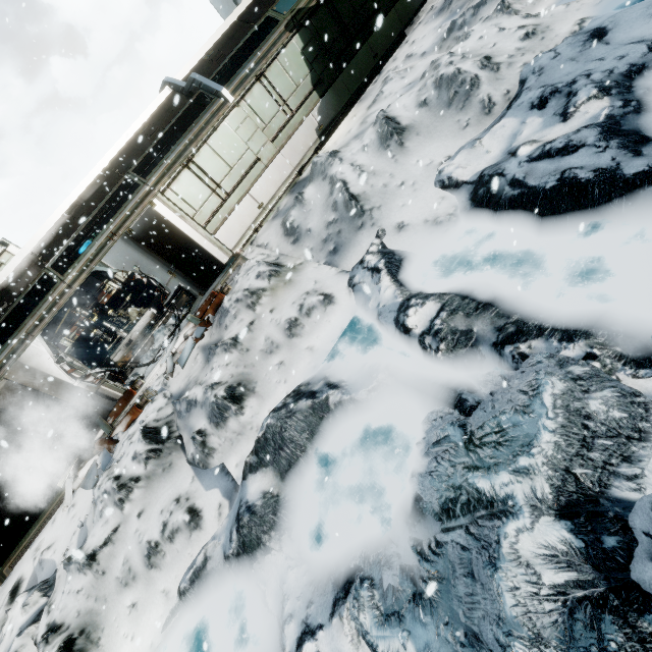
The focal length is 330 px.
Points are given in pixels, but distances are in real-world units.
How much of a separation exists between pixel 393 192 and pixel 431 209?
1.27 meters

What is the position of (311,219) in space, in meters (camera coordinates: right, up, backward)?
(-0.41, 2.93, -8.96)

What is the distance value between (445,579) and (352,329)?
172 inches

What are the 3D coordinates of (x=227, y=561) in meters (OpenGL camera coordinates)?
(-1.55, -3.72, -5.15)

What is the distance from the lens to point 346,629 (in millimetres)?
3445

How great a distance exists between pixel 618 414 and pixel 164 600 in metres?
7.08

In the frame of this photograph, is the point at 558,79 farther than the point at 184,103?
No

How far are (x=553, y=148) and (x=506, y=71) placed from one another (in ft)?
12.6

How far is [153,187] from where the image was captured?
9570 mm

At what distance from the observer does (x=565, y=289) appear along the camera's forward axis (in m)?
4.30

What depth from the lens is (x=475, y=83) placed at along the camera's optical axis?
24.5ft

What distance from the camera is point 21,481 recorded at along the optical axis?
29.6 ft

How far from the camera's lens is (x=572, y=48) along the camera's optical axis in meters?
6.37

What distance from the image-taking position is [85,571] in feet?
20.2

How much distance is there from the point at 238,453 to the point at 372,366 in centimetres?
321

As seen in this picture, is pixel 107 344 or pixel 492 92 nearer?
pixel 492 92

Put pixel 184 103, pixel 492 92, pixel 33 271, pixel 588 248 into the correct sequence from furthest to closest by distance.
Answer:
pixel 184 103
pixel 33 271
pixel 492 92
pixel 588 248

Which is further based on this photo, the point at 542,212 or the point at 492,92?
the point at 492,92

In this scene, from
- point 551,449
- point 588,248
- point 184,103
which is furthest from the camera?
point 184,103

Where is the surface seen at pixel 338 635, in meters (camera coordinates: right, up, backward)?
(0.14, -3.30, -3.47)

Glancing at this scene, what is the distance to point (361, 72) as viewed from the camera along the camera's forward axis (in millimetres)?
11828

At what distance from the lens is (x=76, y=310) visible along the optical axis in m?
14.4

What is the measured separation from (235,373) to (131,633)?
15.2 feet
